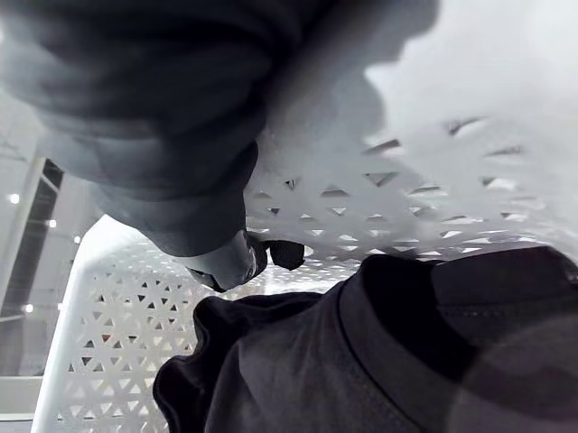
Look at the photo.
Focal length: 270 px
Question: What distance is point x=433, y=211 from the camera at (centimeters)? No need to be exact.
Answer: Point x=433, y=211 sits about 9 centimeters away.

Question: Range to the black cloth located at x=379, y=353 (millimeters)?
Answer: I'd say 85 millimeters.

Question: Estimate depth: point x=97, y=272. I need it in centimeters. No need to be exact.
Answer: That's 20 centimeters.

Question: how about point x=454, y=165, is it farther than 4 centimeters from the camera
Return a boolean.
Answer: true

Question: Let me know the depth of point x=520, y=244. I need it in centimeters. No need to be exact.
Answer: Depth: 9 centimeters.

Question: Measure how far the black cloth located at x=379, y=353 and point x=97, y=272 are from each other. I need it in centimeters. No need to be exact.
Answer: Just about 21 centimeters.

